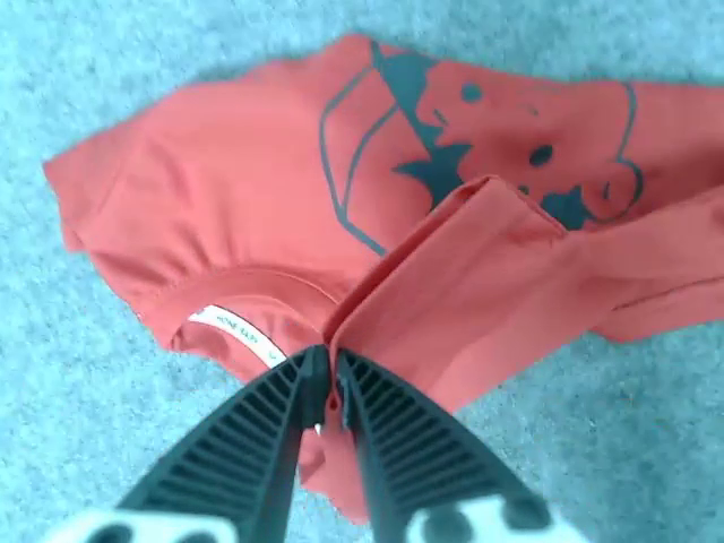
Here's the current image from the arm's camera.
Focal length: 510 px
* **the red shirt at <283, 215> distance to camera (millimetres):** 222
* **distant one of pixel <33, 424>, pixel <712, 484>:** pixel <33, 424>
* **estimated depth of pixel <606, 475> (millimetres):** 241
* **distance between the red shirt at <283, 215> and pixel <266, 240> (millimetres):** 14
